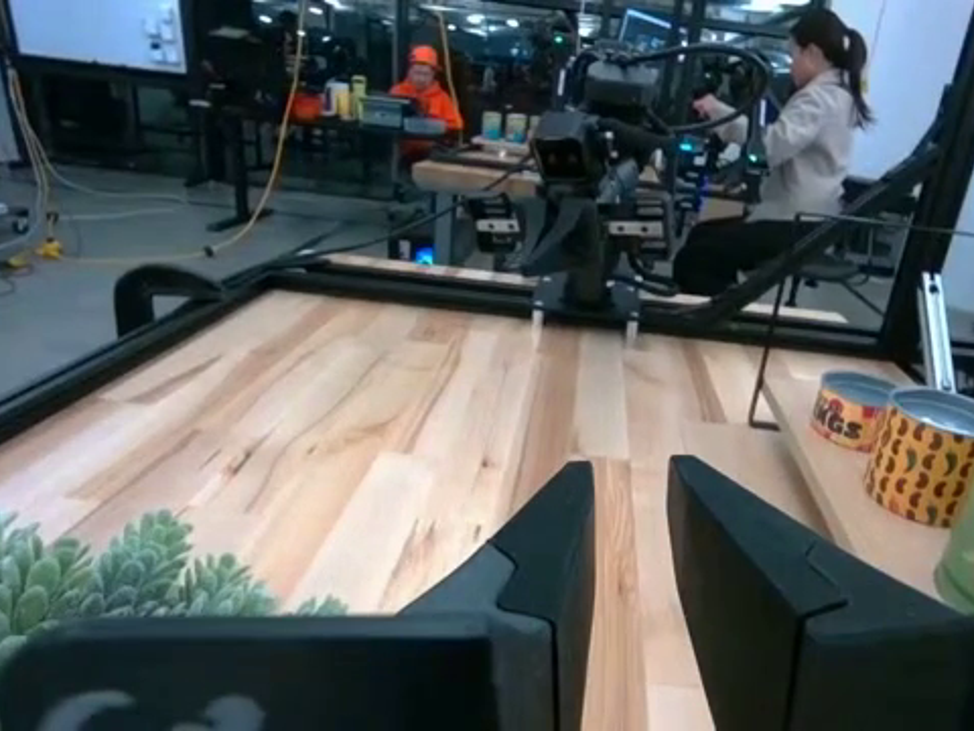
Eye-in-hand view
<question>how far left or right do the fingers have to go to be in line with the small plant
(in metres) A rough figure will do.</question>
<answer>Left 0.13 m</answer>
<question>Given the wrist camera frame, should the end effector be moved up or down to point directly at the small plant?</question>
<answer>Down</answer>
